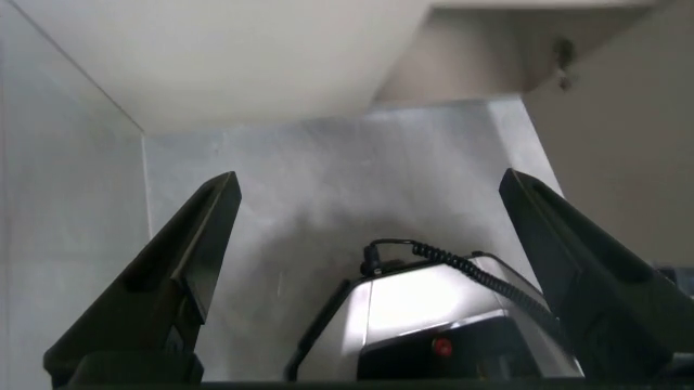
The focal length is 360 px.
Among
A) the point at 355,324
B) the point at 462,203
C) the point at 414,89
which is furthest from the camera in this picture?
the point at 462,203

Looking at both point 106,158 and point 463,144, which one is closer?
point 106,158

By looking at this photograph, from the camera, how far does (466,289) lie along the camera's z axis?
0.520 m

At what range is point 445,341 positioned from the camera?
0.511 m

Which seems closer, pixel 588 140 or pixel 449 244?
pixel 588 140

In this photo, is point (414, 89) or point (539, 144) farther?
point (539, 144)

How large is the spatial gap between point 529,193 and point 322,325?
0.376 meters

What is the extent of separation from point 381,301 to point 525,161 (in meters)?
0.585

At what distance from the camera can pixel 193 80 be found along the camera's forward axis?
443 mm

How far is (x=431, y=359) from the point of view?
507 millimetres

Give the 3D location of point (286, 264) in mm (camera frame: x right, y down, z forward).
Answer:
(-116, 132, 711)

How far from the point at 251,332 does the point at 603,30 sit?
787 millimetres

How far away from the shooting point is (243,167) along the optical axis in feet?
2.335

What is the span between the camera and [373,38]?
1.362 ft

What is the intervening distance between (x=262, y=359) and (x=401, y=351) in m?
0.318

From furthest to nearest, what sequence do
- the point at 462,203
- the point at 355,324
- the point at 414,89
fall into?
the point at 462,203 > the point at 414,89 > the point at 355,324

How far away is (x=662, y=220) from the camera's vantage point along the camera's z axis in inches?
21.10

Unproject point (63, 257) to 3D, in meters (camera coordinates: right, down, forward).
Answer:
(-0.306, 0.064, 0.382)

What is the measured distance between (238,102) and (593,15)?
566mm

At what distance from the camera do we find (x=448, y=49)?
652 mm

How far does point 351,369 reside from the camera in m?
0.477

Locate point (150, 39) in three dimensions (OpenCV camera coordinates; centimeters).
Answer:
(-19.4, -15.9, 35.0)

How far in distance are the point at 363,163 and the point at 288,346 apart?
40.4 cm
